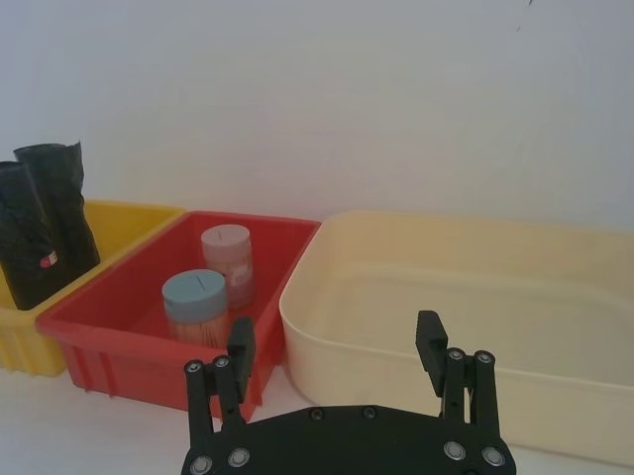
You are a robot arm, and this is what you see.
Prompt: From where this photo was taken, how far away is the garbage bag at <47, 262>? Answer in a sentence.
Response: It's 37 cm away.

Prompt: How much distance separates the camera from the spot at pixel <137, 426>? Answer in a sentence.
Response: That's 30 cm.

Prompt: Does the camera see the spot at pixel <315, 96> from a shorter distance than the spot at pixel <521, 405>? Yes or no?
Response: no

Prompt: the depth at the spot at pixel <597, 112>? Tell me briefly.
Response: Close to 38 cm.

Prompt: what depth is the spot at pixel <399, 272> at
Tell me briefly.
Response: Roughly 47 cm.

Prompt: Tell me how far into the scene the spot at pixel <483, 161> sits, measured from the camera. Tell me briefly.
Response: 44 cm.

